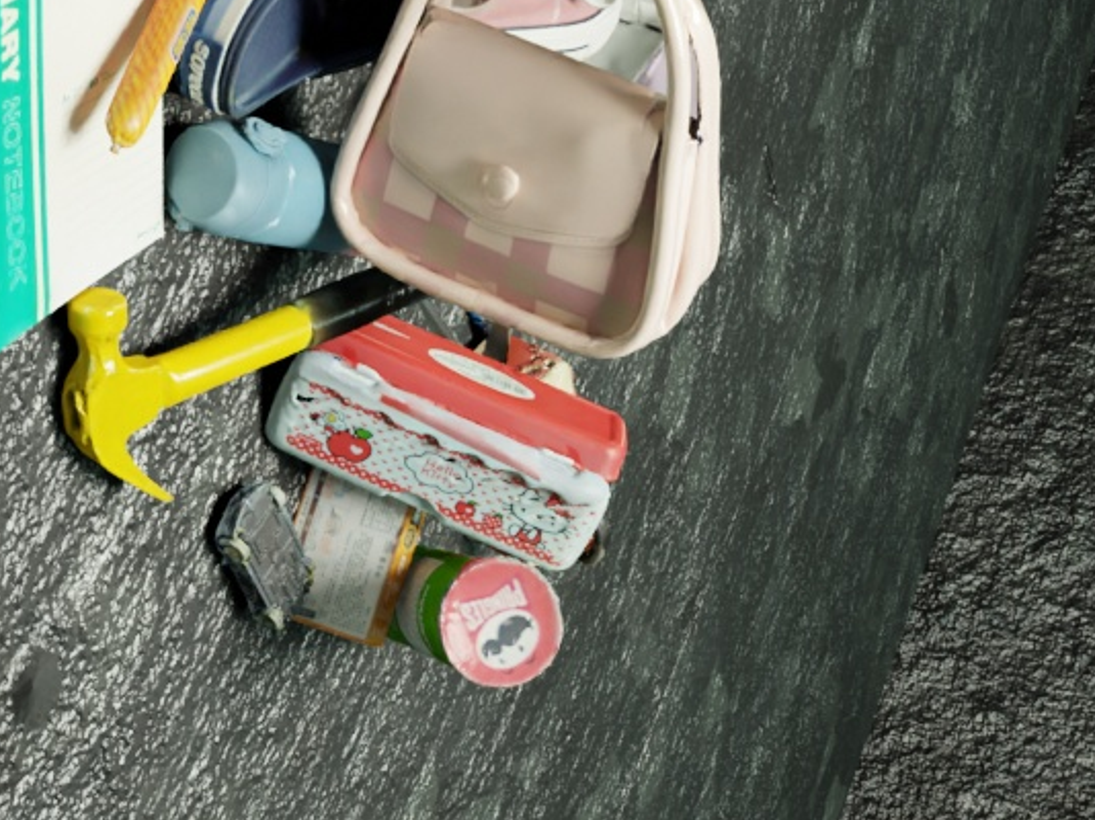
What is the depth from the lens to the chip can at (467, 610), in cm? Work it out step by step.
Opposite edges: (391, 619), (563, 619)
Physical span across the view ≈ 10.6 cm
Span in pixels = 563 − 391 = 172 px
Focal length ≈ 1880 px
Distance from the camera = focal length × physical span / span in pixels = 1880 × 10.6 / 172 = 115.9 cm
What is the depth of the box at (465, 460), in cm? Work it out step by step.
Opposite edges: (288, 367), (606, 511)
Physical span across the view ≈ 20.7 cm
Span in pixels = √((606 − 288)² + (511 − 367)²) = 349 px
Distance from the camera = focal length × physical span / span in pixels = 1880 × 20.7 / 349 = 111.5 cm
